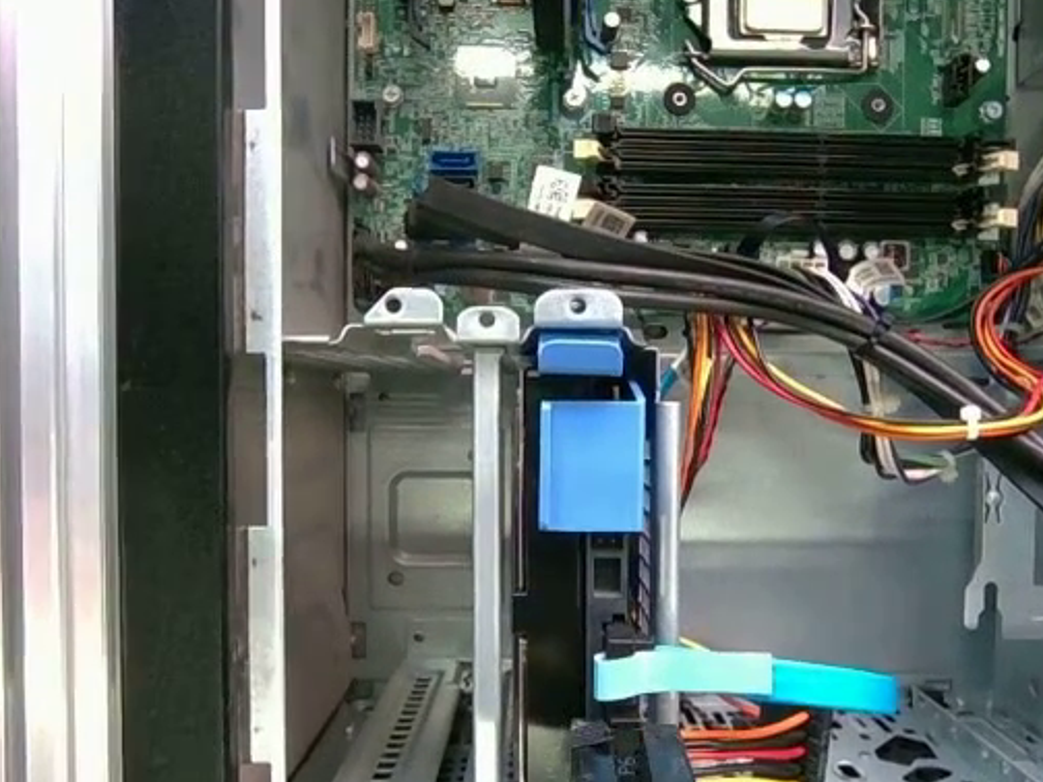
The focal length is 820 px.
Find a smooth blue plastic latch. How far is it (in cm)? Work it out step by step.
Position in the image: (592, 439)
Edge pixels: (591, 402), (591, 532)
Span in pixels = 532 − 402 = 130 px
Physical span ≈ 2.6 cm
Distance from the camera = focal length × physical span ÷ span in pixels = 820 × 2.6 ÷ 130 = 16.4 cm
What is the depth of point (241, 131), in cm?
14.7
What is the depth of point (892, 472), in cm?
27.5
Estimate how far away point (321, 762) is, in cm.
23.9
